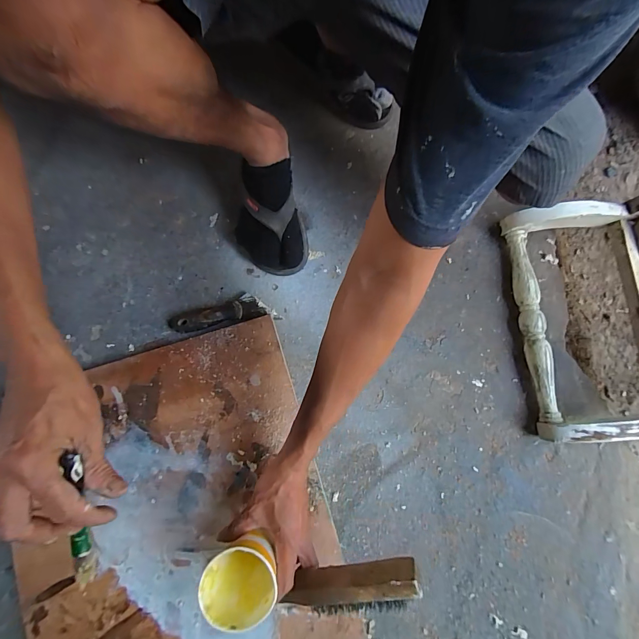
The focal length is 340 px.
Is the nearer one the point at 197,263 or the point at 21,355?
the point at 21,355

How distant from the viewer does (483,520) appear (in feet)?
1.690

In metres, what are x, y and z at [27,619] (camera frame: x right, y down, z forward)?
(-0.397, 0.409, 0.468)

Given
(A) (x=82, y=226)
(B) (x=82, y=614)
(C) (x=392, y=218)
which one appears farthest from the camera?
(A) (x=82, y=226)

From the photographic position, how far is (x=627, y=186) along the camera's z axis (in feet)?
2.424

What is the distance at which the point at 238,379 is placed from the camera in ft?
1.721

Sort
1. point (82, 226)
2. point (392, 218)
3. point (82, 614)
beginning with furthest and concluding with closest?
1. point (82, 226)
2. point (82, 614)
3. point (392, 218)

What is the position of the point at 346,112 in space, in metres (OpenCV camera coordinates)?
(0.049, -0.378, 0.625)

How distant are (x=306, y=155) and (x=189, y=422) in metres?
0.501

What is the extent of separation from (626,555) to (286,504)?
0.555m

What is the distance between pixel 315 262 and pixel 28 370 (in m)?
0.412

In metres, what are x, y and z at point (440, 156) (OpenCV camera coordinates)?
(0.073, -0.099, 0.208)

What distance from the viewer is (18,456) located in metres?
0.246

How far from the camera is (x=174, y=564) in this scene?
480 mm

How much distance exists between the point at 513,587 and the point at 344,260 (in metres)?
0.554

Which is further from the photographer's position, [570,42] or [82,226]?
[82,226]

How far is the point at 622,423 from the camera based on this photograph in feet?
1.584

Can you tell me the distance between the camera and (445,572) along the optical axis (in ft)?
1.643

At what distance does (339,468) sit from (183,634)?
0.981 ft

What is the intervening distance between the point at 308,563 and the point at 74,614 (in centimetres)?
34.6

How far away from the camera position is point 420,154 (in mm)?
217

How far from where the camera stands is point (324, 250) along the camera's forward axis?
0.596m

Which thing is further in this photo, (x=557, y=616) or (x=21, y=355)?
(x=557, y=616)
